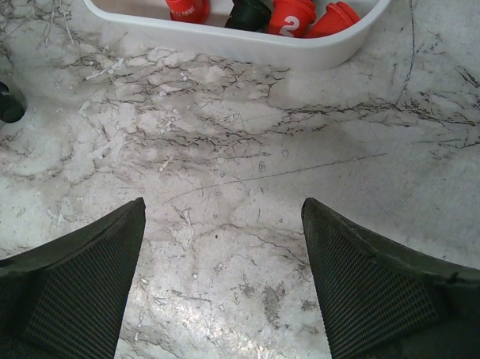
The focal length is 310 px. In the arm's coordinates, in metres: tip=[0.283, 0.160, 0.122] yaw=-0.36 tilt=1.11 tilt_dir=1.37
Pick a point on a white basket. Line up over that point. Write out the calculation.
White basket: pixel (121, 1)
Where the gripper would land: (261, 219)
Offset right in the picture ≈ -0.125 m
Offset up in the picture ≈ 0.207 m
Picture right, in the arm's axes = (cos(yaw), sin(yaw)) = (cos(-0.36), sin(-0.36)) = (0.936, -0.352)
Picture up, in the arm's axes = (-sin(yaw), cos(yaw)) = (0.352, 0.936)
Move = offset right * picture right + offset up * picture up = -0.125 * (0.936, -0.352) + 0.207 * (0.352, 0.936) = (-0.044, 0.238) m
New position = tip + move = (0.283, 0.160) + (-0.044, 0.238) = (0.239, 0.398) m
Distance to move = sqrt((-0.044)^2 + 0.238^2) = 0.242 m
Already lined up (within 0.02 m)? 0.242 >= 0.02, so no
